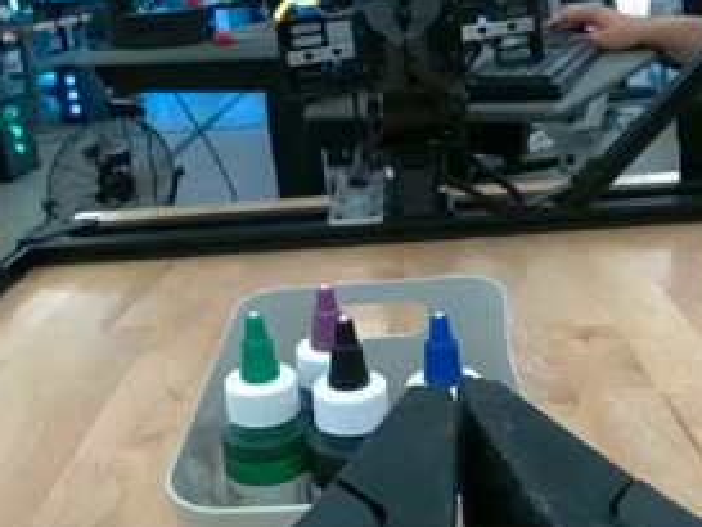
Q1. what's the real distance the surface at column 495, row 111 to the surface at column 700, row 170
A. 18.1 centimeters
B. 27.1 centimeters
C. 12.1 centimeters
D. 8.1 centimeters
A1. B. 27.1 centimeters

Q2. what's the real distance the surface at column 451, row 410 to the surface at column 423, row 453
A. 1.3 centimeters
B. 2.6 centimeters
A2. A. 1.3 centimeters

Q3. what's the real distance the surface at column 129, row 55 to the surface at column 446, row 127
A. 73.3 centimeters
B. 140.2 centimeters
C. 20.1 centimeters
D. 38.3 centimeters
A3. A. 73.3 centimeters

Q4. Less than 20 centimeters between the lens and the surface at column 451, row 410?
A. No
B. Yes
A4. B. Yes

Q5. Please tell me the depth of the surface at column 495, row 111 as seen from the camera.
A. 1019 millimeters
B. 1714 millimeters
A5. A. 1019 millimeters

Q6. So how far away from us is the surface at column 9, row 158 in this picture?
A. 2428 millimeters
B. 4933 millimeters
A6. B. 4933 millimeters

